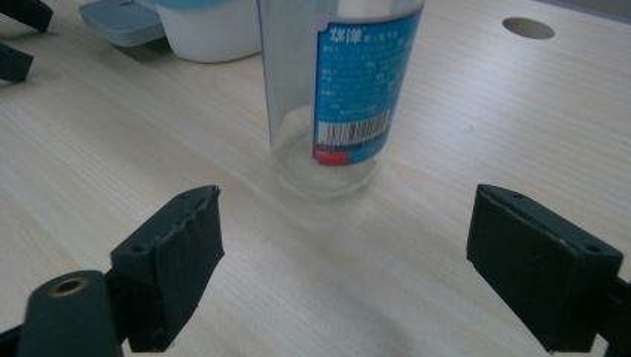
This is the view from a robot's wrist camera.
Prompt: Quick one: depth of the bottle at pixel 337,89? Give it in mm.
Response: 120mm

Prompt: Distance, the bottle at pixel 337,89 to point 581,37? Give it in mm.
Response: 335mm

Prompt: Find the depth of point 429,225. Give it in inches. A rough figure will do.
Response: 7in

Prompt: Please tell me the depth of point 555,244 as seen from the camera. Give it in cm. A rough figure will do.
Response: 7cm

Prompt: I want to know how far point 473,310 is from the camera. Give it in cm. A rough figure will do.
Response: 14cm

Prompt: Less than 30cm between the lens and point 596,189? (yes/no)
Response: yes

